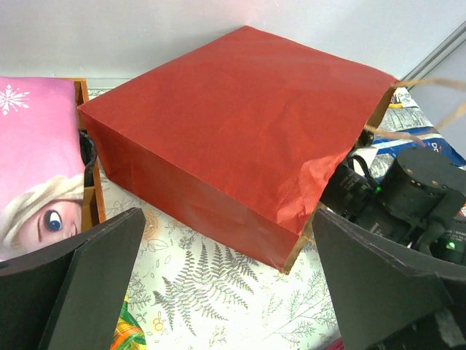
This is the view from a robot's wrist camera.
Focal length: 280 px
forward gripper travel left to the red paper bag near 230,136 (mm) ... 128
